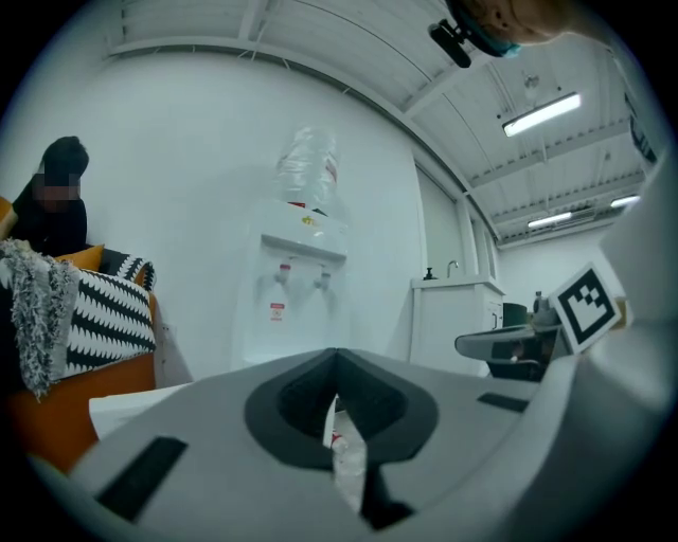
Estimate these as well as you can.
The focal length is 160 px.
nearer the camera? the surface at <322, 124> or the surface at <227, 258>
Pretty sure it's the surface at <227, 258>.
Find the depth of the surface at <433, 246>.
1683 millimeters.
How much is the distance from the surface at <418, 167> to the surface at <227, 258>?
Straight line: 2593 millimeters.
Say the depth of the surface at <399, 277>.
Roughly 1028 millimeters.
Quick one: depth of the surface at <448, 262>?
About 1852 millimeters.
What's the camera's distance to the surface at <418, 167>?
I'd say 1953 millimeters.
